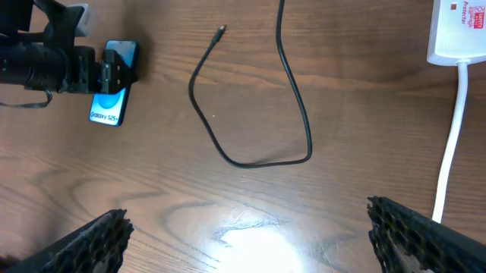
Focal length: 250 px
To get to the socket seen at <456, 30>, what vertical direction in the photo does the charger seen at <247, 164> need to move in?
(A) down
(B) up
(B) up
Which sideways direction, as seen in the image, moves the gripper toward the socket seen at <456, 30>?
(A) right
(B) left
(A) right
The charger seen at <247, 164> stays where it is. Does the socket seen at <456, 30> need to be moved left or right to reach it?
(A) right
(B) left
(B) left
